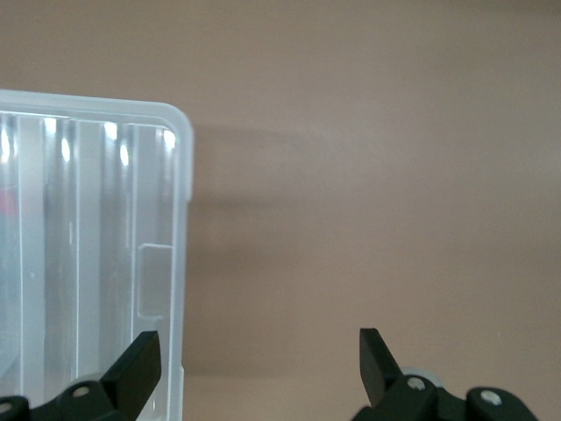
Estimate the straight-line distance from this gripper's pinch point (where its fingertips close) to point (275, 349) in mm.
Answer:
451

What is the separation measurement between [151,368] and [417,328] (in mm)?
552

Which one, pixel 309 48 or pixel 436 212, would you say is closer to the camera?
pixel 309 48

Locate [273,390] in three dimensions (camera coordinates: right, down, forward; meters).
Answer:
(-0.017, 0.311, 0.587)

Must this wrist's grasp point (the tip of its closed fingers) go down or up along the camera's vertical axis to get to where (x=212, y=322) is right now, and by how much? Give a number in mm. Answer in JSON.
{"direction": "down", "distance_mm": 126}

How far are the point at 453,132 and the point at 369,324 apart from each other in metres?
0.351

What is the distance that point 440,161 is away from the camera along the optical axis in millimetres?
557

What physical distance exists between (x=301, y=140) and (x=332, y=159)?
0.058m

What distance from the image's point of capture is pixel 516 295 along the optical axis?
1.939ft

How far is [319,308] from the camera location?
1.886 feet

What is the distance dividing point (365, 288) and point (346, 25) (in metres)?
0.424

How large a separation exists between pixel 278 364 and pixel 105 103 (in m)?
0.476

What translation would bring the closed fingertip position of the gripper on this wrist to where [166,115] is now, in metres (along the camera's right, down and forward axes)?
(-0.108, -0.158, 0.180)

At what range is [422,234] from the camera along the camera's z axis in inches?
22.43

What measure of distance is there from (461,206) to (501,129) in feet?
0.466

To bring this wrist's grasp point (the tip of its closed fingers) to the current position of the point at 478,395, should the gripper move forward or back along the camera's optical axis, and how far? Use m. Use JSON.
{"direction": "back", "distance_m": 0.067}

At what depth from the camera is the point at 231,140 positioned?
0.537 meters

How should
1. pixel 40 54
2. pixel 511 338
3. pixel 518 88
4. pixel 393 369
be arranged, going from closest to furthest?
pixel 393 369, pixel 40 54, pixel 518 88, pixel 511 338

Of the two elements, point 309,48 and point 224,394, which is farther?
point 224,394

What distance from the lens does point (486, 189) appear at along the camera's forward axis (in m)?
0.566

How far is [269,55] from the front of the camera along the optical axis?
1.717 ft

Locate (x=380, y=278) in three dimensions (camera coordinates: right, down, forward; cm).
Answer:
(16.6, 11.3, 57.5)

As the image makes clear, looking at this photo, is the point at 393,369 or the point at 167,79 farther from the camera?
the point at 167,79

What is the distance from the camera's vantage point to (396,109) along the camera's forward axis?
54.3cm

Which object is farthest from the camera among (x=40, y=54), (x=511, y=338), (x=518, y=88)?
(x=511, y=338)

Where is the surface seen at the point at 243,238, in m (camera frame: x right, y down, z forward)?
(-0.064, 0.043, 0.555)

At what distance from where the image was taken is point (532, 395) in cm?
61.5
